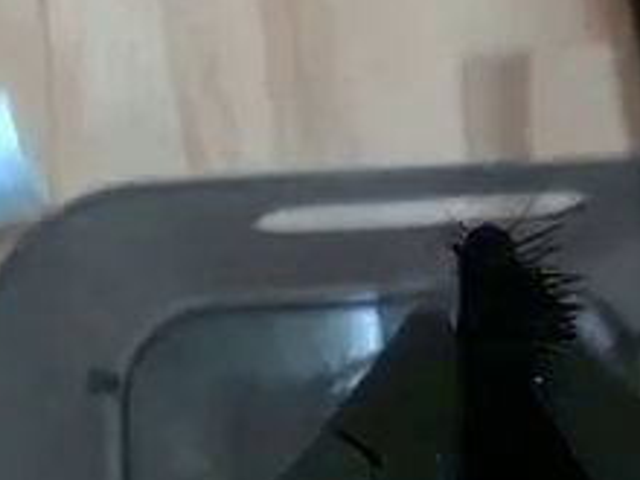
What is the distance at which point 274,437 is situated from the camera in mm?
212

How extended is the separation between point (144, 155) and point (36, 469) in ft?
0.238

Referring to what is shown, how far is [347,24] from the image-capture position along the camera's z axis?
0.763 feet

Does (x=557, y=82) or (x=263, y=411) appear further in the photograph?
(x=557, y=82)

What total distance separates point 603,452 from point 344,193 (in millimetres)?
143

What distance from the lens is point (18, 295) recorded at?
0.211 meters

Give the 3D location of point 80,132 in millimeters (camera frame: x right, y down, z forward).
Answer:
(-55, -25, 223)

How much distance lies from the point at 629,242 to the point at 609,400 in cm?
15.6

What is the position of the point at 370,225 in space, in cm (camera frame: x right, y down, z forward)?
(1.2, -0.3, 20.8)

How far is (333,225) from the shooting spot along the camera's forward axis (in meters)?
0.210

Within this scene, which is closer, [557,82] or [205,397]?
[205,397]

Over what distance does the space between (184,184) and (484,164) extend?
0.071 m

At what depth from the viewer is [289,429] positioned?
213 mm

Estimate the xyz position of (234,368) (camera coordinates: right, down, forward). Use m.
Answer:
(-0.019, 0.028, 0.215)

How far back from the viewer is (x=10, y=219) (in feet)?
0.660

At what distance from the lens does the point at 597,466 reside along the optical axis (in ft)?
0.223

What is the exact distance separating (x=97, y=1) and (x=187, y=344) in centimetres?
8.5

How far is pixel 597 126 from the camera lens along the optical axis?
23.3 centimetres

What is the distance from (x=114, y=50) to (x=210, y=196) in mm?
46

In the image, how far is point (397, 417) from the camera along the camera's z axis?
3.05 inches
